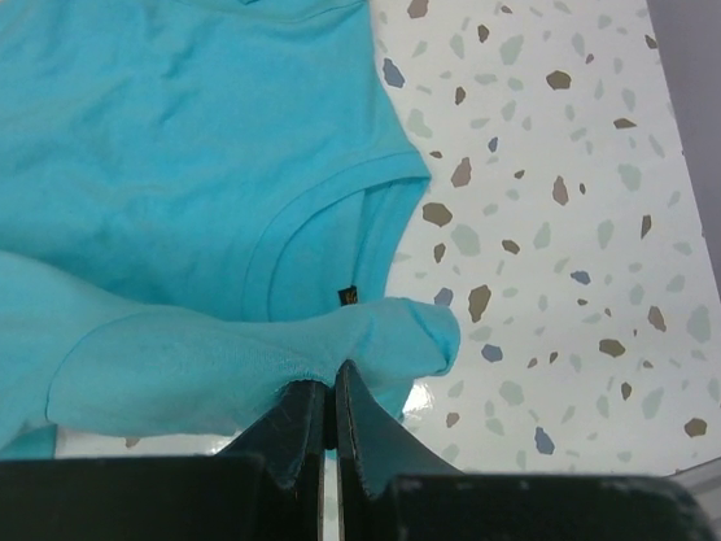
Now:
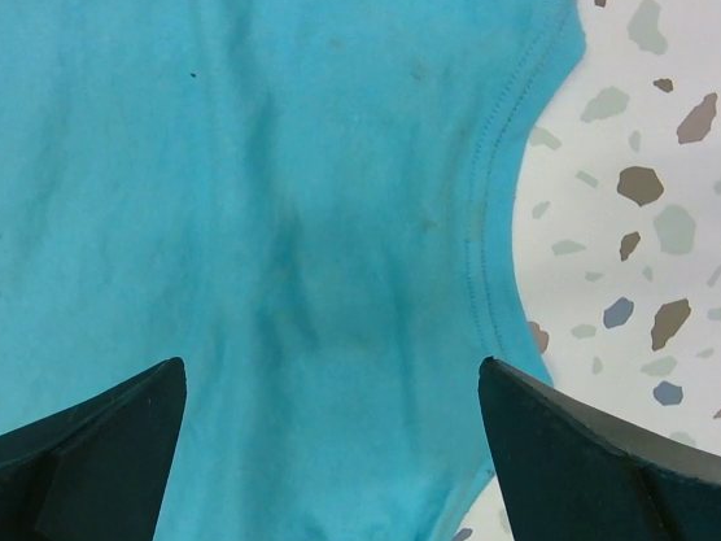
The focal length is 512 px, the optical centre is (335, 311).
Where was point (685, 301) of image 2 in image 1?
[485, 286]
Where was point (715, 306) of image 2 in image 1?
[506, 288]
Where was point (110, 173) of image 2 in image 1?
[86, 233]
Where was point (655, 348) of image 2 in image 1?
[474, 320]
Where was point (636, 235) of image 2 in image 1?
[442, 245]
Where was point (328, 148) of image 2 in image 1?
[233, 206]
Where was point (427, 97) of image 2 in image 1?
[293, 171]
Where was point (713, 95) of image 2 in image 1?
[467, 159]
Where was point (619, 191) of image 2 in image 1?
[425, 218]
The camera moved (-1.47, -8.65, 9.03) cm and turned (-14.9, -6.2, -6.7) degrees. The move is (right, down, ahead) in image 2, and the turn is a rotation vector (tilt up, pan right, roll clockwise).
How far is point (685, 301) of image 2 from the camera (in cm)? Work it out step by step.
In image 1: (485, 286)
Lens distortion: small
With the camera's turn undone = (485, 286) rotated by (14.9, 6.2, 6.7) degrees = (566, 167)
Shift in y = 167 − 301 = -134 px
Pixels from centre = 167 − 311 = -144 px
Depth = (focal length × move down − pixels from centre × move ahead) ÷ shift = (512 × (-8.65) − (-144) × 9.03) ÷ (-134) = (-4428.8 − (-1300.32)) ÷ (-134) = -3128.48 ÷ (-134) = 23.3 cm
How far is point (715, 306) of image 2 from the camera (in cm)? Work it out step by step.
In image 1: (506, 288)
Lens distortion: small
With the camera's turn undone = (506, 288) rotated by (14.9, 6.2, 6.7) degrees = (589, 172)
Shift in y = 172 − 306 = -134 px
Pixels from centre = 172 − 311 = -139 px
Depth = (focal length × move down − pixels from centre × move ahead) ÷ shift = (512 × (-8.65) − (-139) × 9.03) ÷ (-134) = (-4428.8 − (-1255.17)) ÷ (-134) = -3173.63 ÷ (-134) = 23.7 cm
